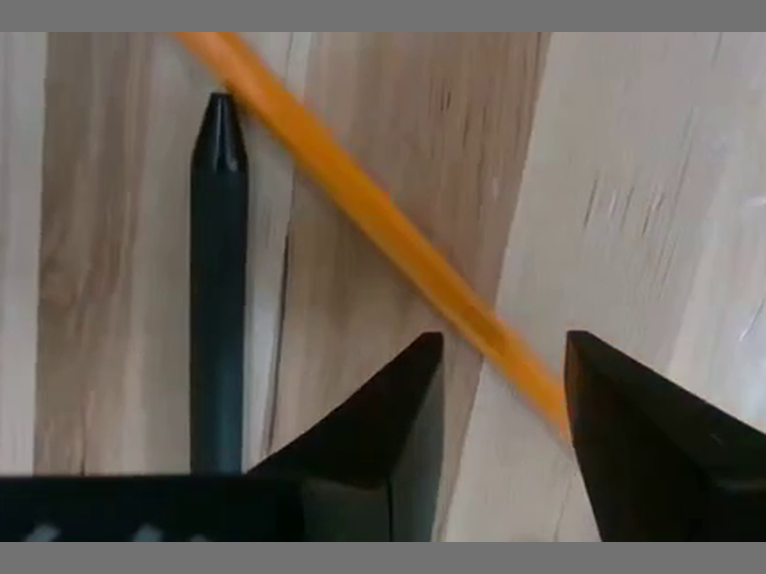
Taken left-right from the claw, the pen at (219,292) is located 0.055 meters to the left.
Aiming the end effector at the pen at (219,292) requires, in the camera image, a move up.
